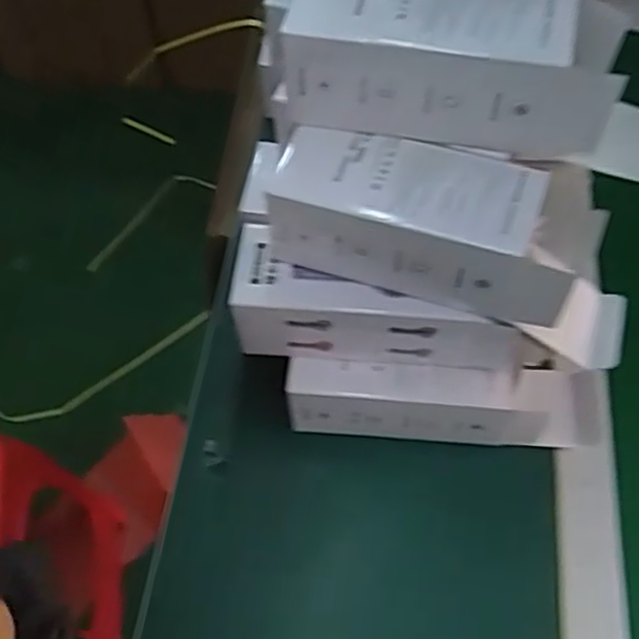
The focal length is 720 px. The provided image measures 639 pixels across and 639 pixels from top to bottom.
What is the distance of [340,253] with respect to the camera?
48.0 centimetres

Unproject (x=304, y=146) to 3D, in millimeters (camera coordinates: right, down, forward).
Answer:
(-10, -117, 496)

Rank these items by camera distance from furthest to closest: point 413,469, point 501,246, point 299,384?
point 413,469 → point 299,384 → point 501,246

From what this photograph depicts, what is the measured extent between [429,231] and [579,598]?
1.032 feet

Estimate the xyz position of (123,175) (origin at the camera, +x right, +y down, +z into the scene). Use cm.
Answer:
(-53.3, -39.0, 196.0)

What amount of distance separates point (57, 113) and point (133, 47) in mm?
382

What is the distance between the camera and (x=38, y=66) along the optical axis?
6.233ft

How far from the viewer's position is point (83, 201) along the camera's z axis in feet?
6.443

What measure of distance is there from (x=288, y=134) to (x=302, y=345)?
0.494ft

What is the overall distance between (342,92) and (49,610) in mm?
327

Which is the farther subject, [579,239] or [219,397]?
[219,397]

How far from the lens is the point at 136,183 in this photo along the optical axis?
1.898 metres

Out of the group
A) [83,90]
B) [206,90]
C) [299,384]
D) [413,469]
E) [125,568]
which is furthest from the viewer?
[83,90]

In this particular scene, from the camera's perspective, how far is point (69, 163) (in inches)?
79.87

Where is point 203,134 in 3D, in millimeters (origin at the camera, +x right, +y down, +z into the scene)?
(-276, -439, 1727)

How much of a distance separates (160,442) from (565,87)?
1063 mm

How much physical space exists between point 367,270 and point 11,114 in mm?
1961

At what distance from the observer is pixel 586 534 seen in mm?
553

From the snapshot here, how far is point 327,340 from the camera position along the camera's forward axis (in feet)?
1.695

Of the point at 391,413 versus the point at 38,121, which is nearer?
the point at 391,413

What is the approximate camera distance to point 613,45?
0.445 meters

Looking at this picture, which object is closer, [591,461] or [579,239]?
[579,239]

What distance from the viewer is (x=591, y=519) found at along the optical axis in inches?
21.77
